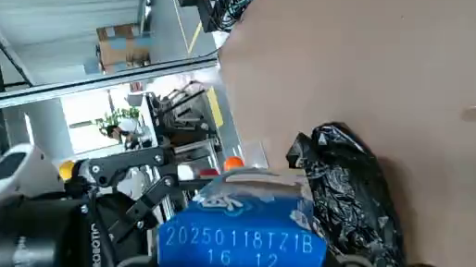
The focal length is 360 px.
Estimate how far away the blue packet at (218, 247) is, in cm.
11.9
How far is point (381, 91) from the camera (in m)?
0.673
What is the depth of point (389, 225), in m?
0.681
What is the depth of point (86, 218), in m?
0.230
